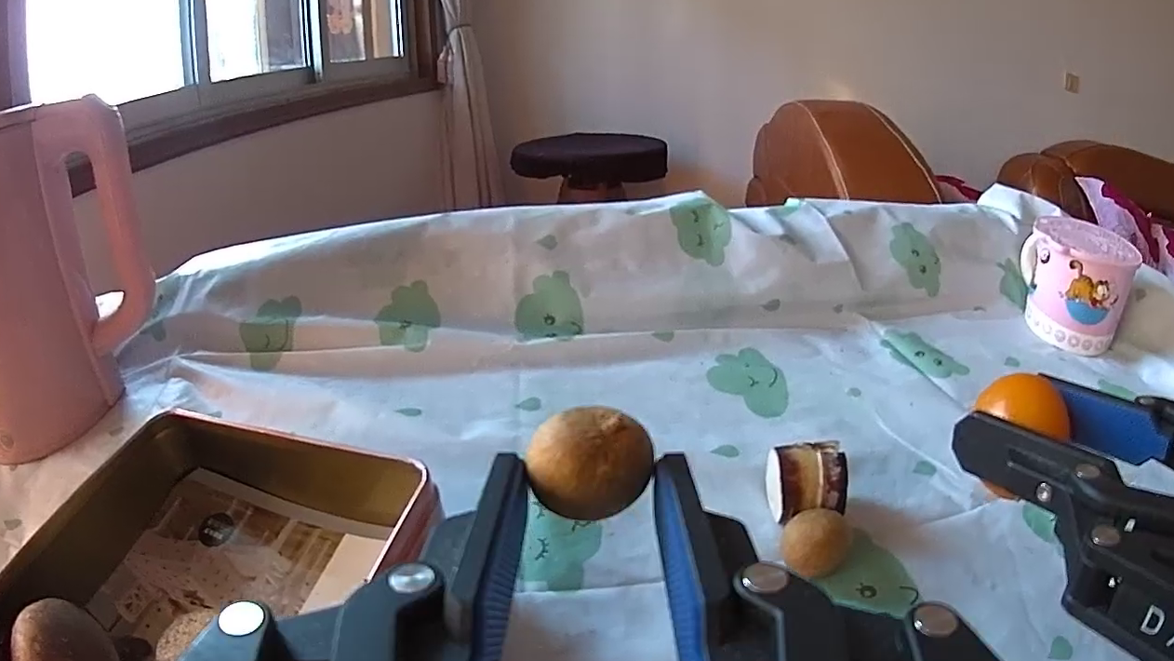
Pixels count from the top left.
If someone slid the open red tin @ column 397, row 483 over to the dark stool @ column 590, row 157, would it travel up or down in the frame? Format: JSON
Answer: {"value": "up"}
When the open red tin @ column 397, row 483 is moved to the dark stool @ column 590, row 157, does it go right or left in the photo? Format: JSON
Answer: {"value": "right"}
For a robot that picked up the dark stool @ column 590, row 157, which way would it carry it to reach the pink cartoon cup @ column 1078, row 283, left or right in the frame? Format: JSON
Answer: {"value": "right"}
